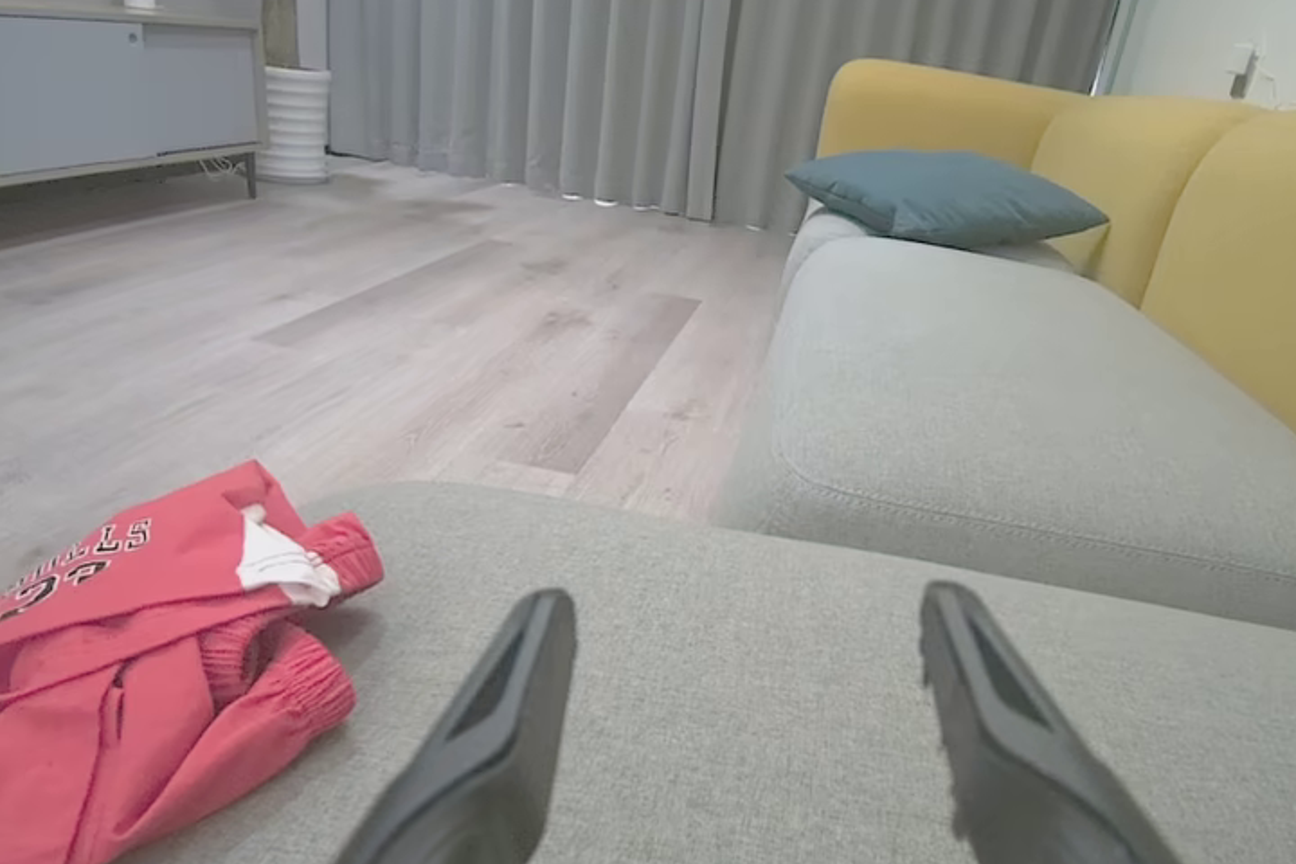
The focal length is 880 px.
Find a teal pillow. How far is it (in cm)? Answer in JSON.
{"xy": [953, 198], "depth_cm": 162.1}
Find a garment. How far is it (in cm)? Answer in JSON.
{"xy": [130, 690], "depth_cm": 25.7}
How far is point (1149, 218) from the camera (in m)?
1.57
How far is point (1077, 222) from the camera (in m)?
1.69
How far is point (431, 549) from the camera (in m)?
0.42
